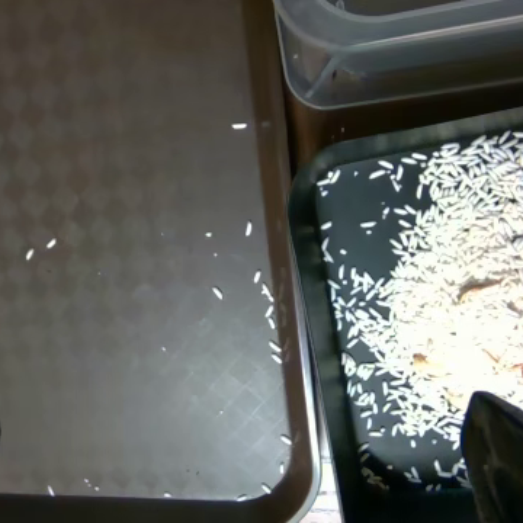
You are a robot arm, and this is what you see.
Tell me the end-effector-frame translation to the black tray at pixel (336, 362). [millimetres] Go 53 mm to the right, 68 mm down and 114 mm forward.
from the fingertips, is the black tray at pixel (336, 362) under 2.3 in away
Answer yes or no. no
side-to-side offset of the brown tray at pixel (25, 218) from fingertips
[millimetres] That's 105 mm to the left.
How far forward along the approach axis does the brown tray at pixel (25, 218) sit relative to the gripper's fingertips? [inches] Still 6.3 in.
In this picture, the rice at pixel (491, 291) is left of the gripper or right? For the rice at pixel (491, 291), it's right.
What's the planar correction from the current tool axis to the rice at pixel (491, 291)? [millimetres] The sideways and vertical offset from the gripper's axis to the rice at pixel (491, 291) is 116 mm to the right and 26 mm down.
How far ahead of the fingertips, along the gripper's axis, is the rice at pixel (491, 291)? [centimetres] About 10.9 cm along the axis.
